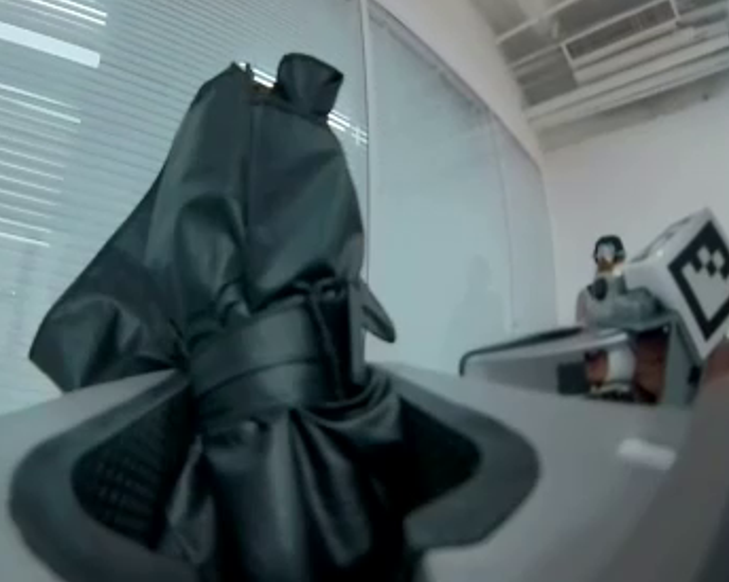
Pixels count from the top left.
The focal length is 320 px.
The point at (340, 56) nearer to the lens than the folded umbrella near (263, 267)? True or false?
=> false
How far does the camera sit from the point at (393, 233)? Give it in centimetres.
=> Roughly 101.4 centimetres.
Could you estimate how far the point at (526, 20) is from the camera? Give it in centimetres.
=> That's 246.7 centimetres.
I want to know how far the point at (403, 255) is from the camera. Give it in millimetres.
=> Estimated at 1052 millimetres.
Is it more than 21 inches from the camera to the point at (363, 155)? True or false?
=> true
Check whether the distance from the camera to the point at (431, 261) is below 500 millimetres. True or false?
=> false
